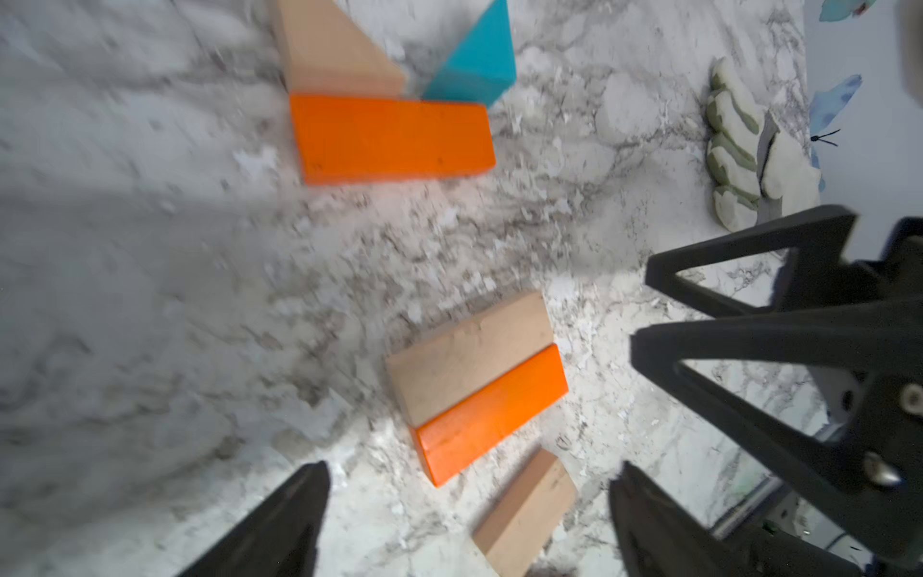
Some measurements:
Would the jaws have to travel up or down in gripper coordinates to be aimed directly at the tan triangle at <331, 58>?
Up
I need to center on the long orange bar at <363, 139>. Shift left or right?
Left
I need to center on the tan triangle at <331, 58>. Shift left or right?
Left
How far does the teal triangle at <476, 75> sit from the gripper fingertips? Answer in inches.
5.9 in
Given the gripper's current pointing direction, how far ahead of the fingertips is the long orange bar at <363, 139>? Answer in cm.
8.1 cm
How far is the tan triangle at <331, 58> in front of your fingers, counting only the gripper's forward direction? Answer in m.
0.081 m
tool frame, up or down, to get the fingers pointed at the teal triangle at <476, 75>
Up
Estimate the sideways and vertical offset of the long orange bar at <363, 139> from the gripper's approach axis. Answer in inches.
1.6 in left, 3.2 in up
